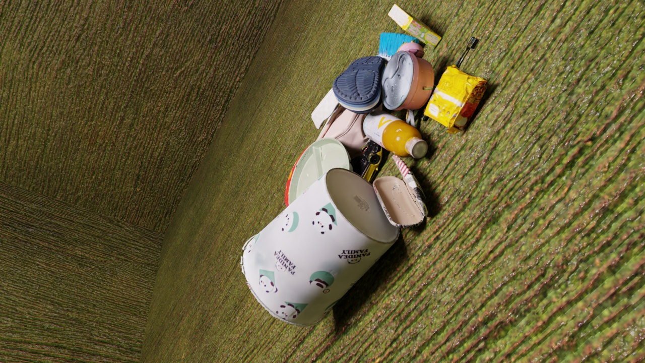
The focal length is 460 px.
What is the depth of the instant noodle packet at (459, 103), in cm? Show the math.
Opposite edges: (478, 77), (448, 132)
Actual size ~ 11.7 cm
Size in the image = sqrt((478 - 448)**2 + (132 - 77)**2) = 63 px
Distance from the camera = focal length * actual size / size in the image = 460 * 11.7 / 63 = 85.4 cm
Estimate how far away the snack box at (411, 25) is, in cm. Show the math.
Opposite edges: (389, 10), (437, 44)
Actual size ~ 13.4 cm
Size in the image = sqrt((437 - 389)**2 + (44 - 10)**2) = 59 px
Distance from the camera = focal length * actual size / size in the image = 460 * 13.4 / 59 = 104.5 cm
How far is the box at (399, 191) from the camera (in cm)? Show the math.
Opposite edges: (391, 156), (423, 220)
Actual size ~ 13.5 cm
Size in the image = sqrt((423 - 391)**2 + (220 - 156)**2) = 72 px
Distance from the camera = focal length * actual size / size in the image = 460 * 13.5 / 72 = 86.2 cm
